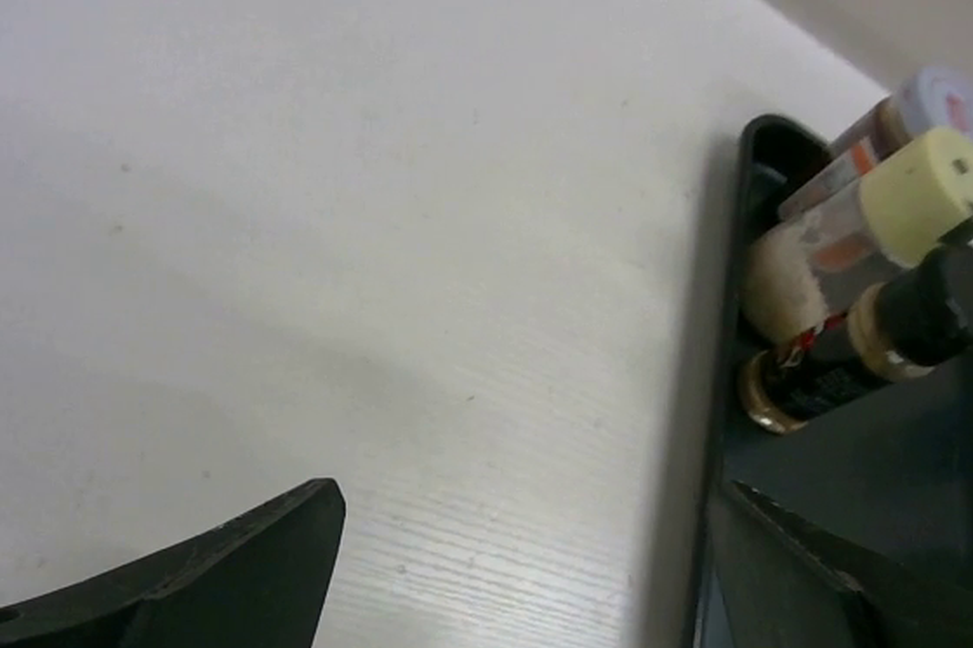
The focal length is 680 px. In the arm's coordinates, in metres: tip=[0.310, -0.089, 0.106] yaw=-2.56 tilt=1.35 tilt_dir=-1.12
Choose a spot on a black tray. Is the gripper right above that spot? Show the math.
Black tray: pixel (928, 471)
Spot straight below the gripper: (395, 573)
Error right in the image ≈ 0.289 m
Error up in the image ≈ 0.081 m
Image right, in the arm's axes = (cos(yaw), sin(yaw)) = (cos(-2.56), sin(-2.56)) = (-0.836, -0.549)
Image up, in the arm's axes = (-sin(yaw), cos(yaw)) = (0.549, -0.836)
Move = error right × image right + error up × image up = 0.289 × (-0.836, -0.549) + 0.081 × (0.549, -0.836) = (-0.197, -0.226) m
Target = tip + move = (0.310, -0.089) + (-0.197, -0.226) = (0.113, -0.315) m
Distance to move = √((-0.197)² + (-0.226)²) = 0.300 m
Lined up (within 0.02 m)? 0.300 ≥ 0.02, so no
